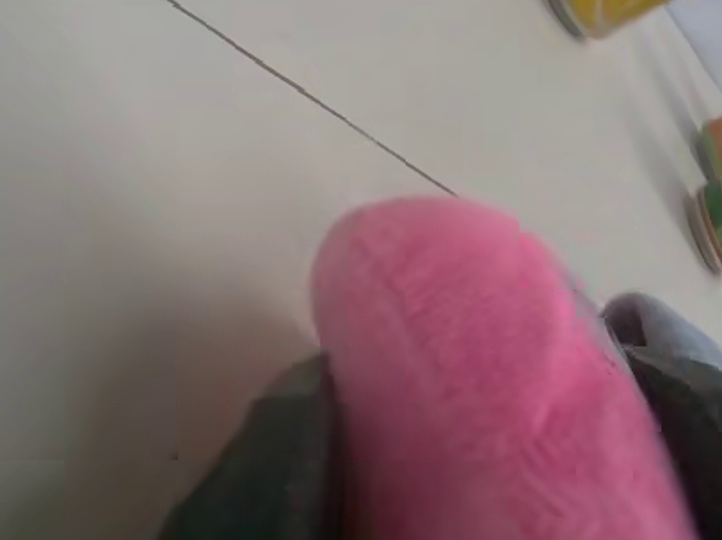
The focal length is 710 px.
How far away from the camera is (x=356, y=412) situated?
0.248 feet

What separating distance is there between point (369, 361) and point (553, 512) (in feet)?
0.087

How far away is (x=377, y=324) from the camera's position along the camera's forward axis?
0.077 meters

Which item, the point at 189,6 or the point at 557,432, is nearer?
the point at 557,432

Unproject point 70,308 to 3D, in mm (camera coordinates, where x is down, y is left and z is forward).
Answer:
(5, 40, 98)

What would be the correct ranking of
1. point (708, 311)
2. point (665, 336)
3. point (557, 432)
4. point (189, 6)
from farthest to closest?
1. point (708, 311)
2. point (189, 6)
3. point (665, 336)
4. point (557, 432)

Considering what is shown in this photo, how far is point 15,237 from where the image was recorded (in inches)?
3.82

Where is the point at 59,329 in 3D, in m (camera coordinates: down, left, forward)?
(0.008, 0.040, 0.096)

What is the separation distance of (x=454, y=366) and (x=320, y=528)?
0.020 m

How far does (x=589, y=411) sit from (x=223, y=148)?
9.0cm

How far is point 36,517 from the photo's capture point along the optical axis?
8.4 centimetres

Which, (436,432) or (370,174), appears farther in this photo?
(370,174)

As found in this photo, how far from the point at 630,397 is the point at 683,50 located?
47.9cm

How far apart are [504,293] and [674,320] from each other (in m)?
0.039

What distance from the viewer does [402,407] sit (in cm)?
7.0

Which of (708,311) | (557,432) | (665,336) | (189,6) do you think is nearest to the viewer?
(557,432)

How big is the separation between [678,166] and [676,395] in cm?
34.2

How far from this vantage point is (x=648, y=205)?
0.320 metres

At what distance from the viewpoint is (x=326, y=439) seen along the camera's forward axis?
0.234 ft

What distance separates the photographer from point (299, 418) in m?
0.073

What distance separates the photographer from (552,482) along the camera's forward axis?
59 millimetres

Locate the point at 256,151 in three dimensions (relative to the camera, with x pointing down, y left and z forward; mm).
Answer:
(-23, 20, 139)
